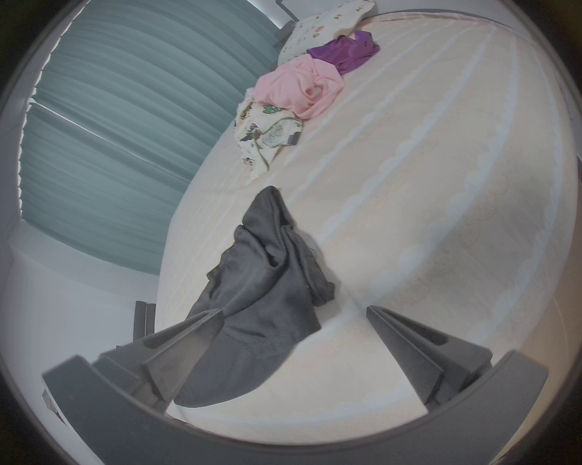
Is the spot at (253,284) in excess of 10 cm from the lens? -> Yep.
Is it the spot at (172,154) or the spot at (362,277) that's farther from the camera? -> The spot at (172,154).
How far is the spot at (431,223) from me, looking through this camera? A rough figure will do. -> 10 cm.
From the camera, how far is the spot at (177,241)? A rough figure will do. -> 68 cm.
Find the distance between the spot at (332,361) and the camera. A rough figure will do. -> 11 cm.
What's the range from the camera to the spot at (318,163)? A rough figure will do. -> 20 cm.
